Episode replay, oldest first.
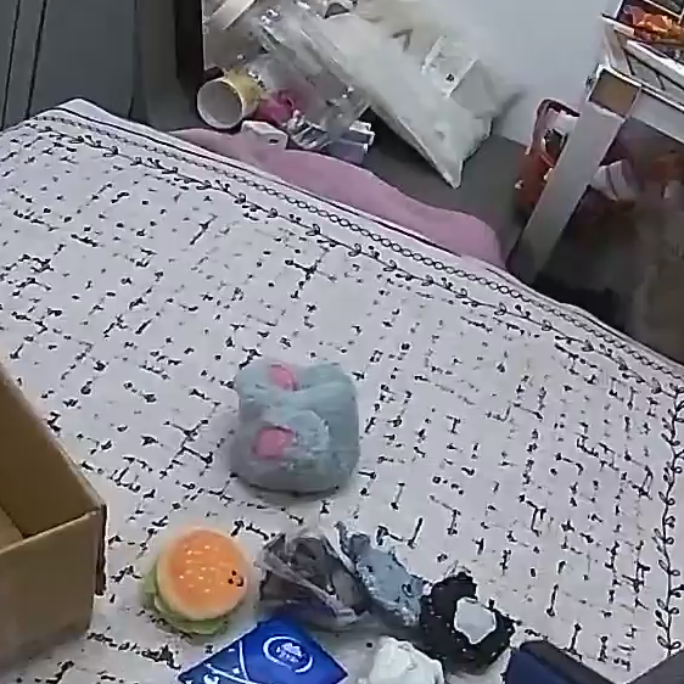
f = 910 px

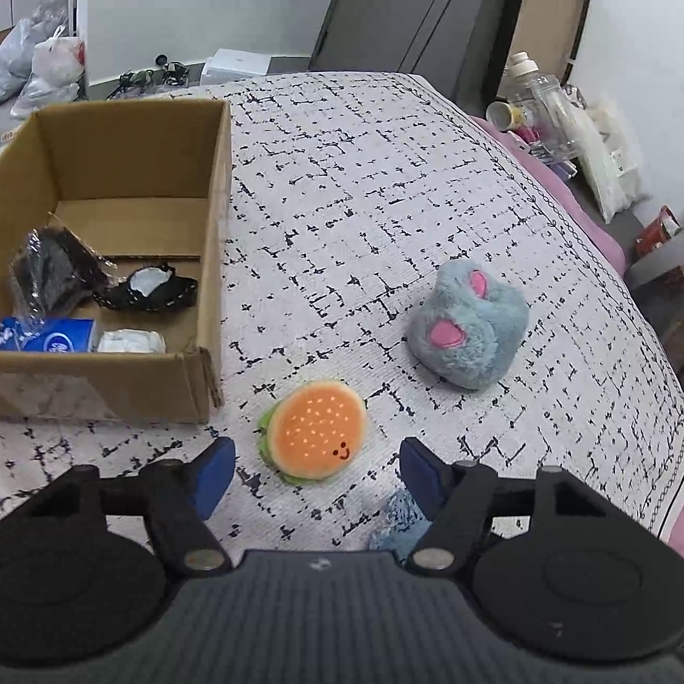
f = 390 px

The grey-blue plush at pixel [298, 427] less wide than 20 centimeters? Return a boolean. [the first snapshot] True
